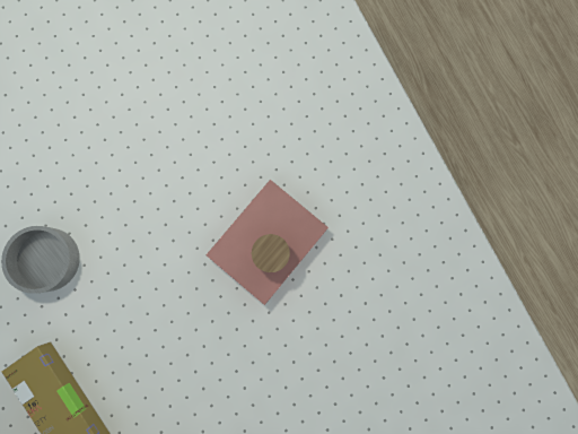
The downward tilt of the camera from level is 84°.
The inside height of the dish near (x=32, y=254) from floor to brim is 1.6 cm.
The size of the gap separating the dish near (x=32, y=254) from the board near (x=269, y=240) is 11.7 cm.
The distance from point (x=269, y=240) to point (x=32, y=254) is 21.9 cm.
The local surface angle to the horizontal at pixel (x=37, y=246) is 0°.
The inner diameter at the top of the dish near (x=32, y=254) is 5.1 cm.
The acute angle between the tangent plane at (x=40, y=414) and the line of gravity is 90°.
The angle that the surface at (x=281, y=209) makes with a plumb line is 90°.
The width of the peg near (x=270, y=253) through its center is 3.2 cm.
